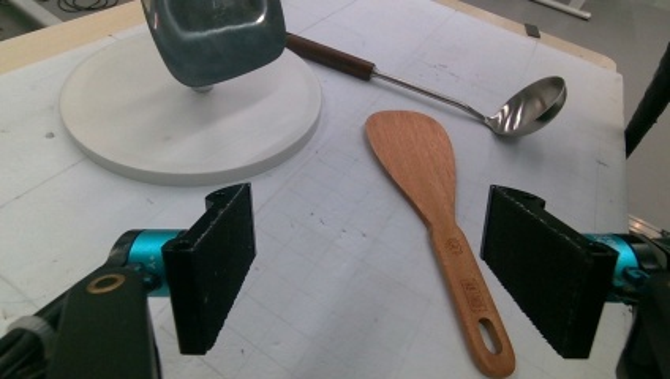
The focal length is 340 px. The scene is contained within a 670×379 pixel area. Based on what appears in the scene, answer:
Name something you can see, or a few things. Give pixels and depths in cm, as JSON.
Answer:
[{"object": "spatula", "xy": [438, 206], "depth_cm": 25.5}]

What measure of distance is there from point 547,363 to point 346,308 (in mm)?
122

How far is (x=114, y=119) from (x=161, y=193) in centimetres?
7.7

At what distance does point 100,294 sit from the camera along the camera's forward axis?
0.061 meters

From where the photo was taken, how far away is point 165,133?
255mm

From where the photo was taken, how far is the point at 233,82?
30.6cm

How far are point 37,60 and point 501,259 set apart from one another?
40.7 cm

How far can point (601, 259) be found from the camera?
0.064 m

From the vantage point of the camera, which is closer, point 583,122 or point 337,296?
point 337,296

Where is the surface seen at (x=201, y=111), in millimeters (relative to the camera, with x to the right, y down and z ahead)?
(-108, -63, 277)

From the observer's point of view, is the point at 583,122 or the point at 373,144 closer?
the point at 373,144

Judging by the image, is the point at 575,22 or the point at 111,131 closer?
the point at 111,131

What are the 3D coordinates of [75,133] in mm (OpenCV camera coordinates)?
(-185, -40, 241)

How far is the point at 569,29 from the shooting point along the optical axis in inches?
85.60

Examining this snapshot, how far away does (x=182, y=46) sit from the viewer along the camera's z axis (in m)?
0.210

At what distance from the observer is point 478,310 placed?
0.670 feet

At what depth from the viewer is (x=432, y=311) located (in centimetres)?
20.9

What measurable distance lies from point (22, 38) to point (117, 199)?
0.823ft
